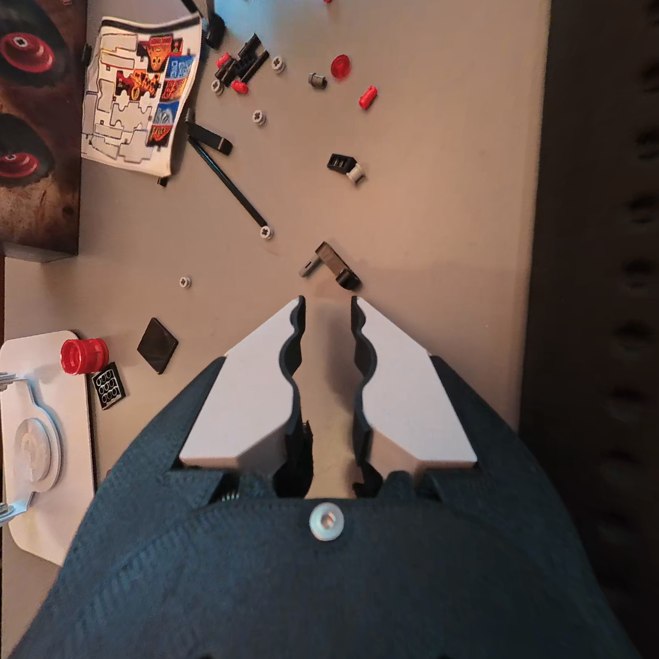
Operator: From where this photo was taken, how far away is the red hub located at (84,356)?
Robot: 22.6 cm
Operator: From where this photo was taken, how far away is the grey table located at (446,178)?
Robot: 13.5 cm
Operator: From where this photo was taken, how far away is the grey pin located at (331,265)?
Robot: 15.6 cm
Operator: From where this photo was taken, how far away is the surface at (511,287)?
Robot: 12.6 cm
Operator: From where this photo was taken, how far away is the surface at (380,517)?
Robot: 5.0 cm
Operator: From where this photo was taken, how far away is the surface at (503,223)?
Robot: 12.7 cm
